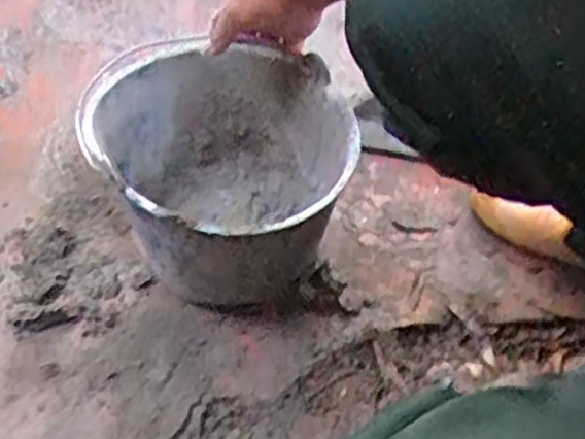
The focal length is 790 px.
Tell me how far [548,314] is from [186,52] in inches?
18.12

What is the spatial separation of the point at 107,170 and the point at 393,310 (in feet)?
1.051

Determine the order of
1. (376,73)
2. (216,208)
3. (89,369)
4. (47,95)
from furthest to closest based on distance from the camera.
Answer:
(47,95) > (216,208) > (89,369) > (376,73)

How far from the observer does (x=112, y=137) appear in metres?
0.829

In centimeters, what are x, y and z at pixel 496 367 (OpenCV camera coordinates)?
(20.0, 14.4, 77.4)

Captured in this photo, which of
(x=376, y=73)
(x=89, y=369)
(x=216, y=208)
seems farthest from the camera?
(x=216, y=208)

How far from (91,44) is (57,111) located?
0.161m

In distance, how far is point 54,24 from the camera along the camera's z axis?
1.192 metres

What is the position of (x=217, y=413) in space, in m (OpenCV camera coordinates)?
(-0.070, 0.181, 0.731)

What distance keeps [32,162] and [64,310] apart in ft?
0.862

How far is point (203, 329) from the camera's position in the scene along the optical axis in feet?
2.574

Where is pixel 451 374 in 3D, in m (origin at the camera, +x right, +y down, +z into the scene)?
(0.155, 0.151, 0.772)

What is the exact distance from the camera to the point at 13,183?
95.5 centimetres

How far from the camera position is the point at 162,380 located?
29.52 inches

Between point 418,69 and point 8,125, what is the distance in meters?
0.644

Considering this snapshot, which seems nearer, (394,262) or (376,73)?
(376,73)

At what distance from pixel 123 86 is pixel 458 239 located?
392 millimetres

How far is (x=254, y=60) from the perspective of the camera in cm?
83.9

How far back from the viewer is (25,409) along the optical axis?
0.734m

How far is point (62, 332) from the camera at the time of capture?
79.1 cm

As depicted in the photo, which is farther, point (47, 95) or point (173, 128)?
point (47, 95)

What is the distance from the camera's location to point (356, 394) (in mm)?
756

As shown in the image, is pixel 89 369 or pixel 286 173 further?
pixel 286 173
